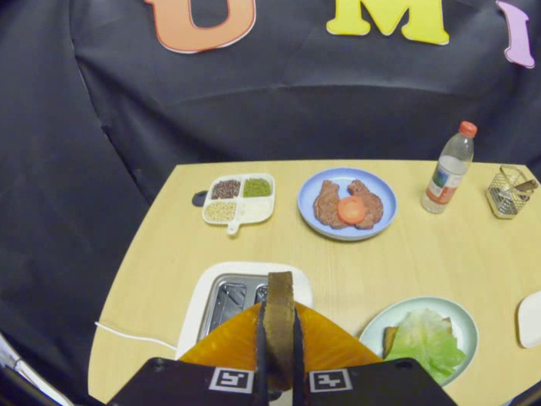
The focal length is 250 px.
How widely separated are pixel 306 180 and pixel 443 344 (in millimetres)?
472

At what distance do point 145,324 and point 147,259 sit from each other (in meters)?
0.167

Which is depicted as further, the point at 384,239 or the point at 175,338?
the point at 384,239

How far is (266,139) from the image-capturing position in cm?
72.1

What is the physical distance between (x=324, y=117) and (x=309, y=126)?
5.6 centimetres

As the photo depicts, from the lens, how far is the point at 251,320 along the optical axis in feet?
0.393

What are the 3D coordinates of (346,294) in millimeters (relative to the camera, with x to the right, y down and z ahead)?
(124, 176, 373)

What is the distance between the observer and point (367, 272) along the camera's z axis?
39.9 centimetres

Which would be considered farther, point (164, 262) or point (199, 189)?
point (199, 189)

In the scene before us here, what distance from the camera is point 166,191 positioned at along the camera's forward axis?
638mm

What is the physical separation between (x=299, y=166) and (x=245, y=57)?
0.373m

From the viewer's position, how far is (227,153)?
756 mm

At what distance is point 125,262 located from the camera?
0.466m

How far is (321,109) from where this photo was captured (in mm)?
645

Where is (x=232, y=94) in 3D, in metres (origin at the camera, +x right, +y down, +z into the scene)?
(-0.110, -0.344, 0.616)

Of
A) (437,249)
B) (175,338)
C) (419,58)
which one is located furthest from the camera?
(419,58)

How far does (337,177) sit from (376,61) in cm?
39.6

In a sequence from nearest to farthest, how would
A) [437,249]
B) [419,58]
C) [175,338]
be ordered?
[175,338] < [437,249] < [419,58]

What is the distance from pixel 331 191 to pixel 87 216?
72.2 cm

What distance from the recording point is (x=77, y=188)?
57.1 centimetres

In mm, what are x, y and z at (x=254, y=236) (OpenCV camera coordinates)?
(-33, 76, 495)

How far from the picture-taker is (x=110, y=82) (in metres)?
0.539
